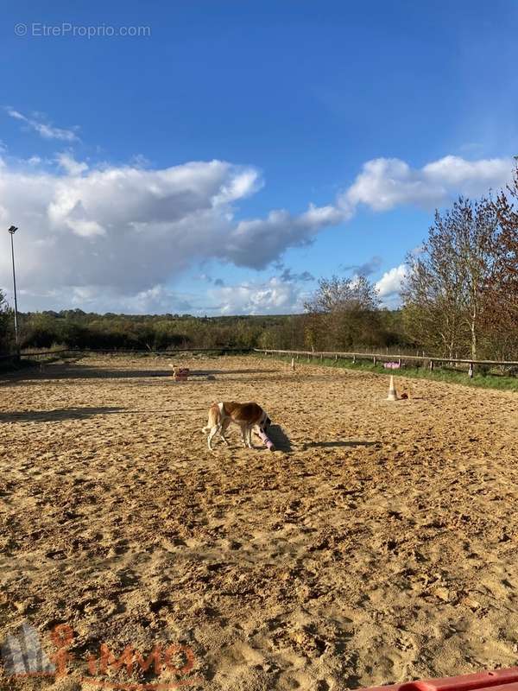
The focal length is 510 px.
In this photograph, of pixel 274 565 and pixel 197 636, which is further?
pixel 274 565

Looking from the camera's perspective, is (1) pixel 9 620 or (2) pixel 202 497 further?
(2) pixel 202 497

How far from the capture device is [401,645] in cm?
332

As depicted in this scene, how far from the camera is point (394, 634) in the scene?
3.45 m

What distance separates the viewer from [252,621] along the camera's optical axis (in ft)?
11.8

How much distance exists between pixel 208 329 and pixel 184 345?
508 cm

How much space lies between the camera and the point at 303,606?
12.5ft

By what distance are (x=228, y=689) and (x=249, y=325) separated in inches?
2394

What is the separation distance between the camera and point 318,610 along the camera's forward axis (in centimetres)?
375

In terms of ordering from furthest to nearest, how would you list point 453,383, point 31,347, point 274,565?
point 31,347, point 453,383, point 274,565

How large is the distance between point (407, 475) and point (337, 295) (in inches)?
1386

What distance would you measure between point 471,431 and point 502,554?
6700mm

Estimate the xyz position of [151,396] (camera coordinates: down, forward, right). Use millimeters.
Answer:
(1766, 17922, -3758)

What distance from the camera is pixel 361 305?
40.7 metres

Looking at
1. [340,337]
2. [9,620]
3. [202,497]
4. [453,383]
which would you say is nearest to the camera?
[9,620]

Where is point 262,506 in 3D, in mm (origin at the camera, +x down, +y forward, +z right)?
(1929, 6141, 47)

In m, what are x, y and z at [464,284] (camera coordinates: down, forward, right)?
(-3.15, 26.55, 10.62)

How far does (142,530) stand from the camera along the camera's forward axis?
211 inches

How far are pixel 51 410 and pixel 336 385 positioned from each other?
37.4ft

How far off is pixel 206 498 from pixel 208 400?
1001 centimetres

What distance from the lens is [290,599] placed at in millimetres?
3908

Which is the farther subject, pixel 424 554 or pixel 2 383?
pixel 2 383

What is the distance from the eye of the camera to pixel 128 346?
64.5 meters
